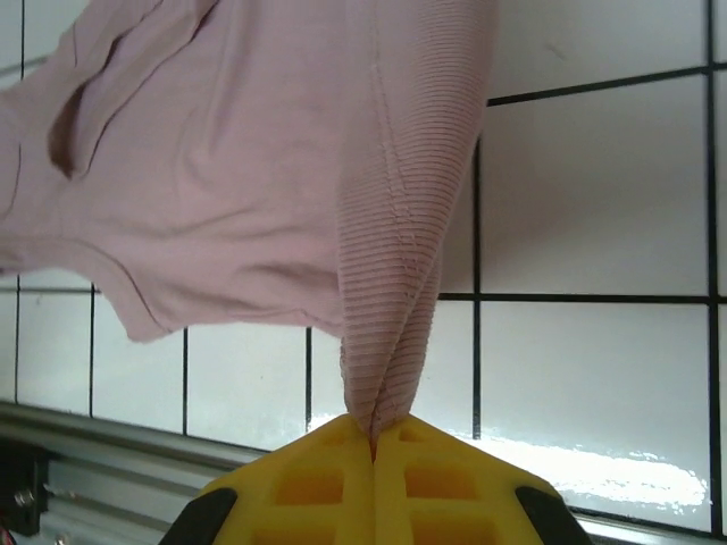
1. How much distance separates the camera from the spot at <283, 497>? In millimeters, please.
69
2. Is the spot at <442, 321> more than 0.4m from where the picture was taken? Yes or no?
No.
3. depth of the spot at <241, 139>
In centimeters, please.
29.5
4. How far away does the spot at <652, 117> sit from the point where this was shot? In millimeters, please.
200
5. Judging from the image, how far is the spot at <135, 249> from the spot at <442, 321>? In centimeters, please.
23.6
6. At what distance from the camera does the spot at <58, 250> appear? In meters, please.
0.371
